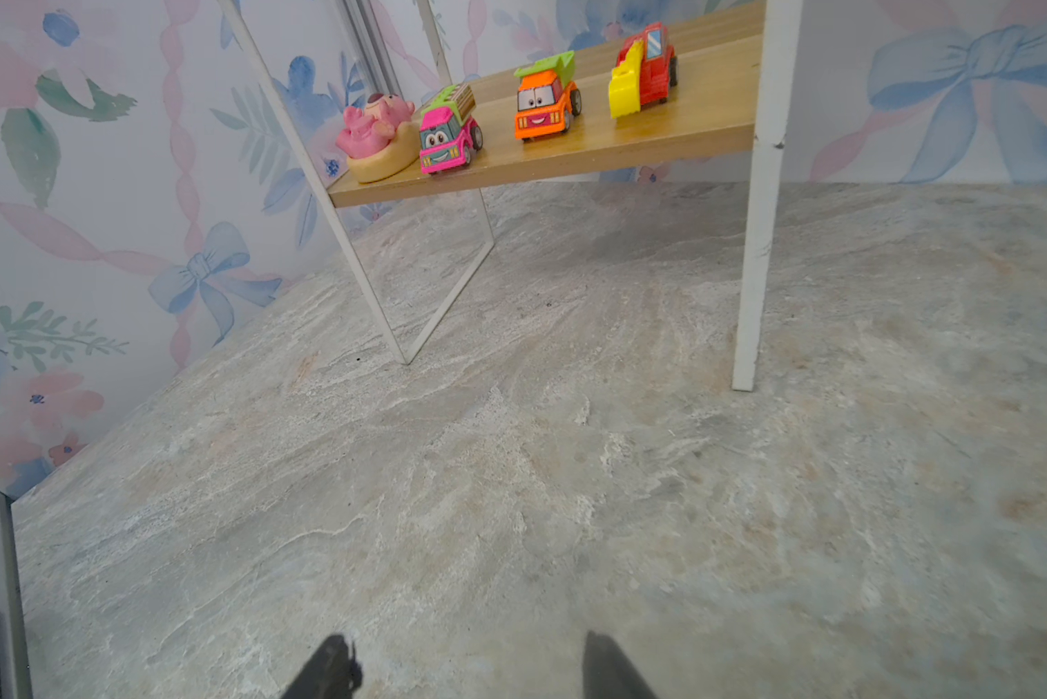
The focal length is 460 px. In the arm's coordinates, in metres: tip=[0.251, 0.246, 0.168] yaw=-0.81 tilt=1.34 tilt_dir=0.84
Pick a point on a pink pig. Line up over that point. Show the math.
Pink pig: pixel (371, 126)
Where the gripper would land: below the picture
Gap right in the picture ≈ -0.049 m
Gap up in the picture ≈ 0.308 m
Picture right, in the arm's axes = (cos(yaw), sin(yaw)) = (cos(-0.81), sin(-0.81)) = (0.689, -0.724)
Picture up, in the arm's axes = (-sin(yaw), cos(yaw)) = (0.724, 0.689)
Move = gap right · picture right + gap up · picture up = -0.049 · (0.689, -0.724) + 0.308 · (0.724, 0.689) = (0.189, 0.248) m
New position = tip + move = (0.251, 0.246) + (0.189, 0.248) = (0.440, 0.494) m
Length of the move = √(0.189² + 0.248²) = 0.312 m
Already lined up (within 0.02 m)? 0.312 ≥ 0.02, so no
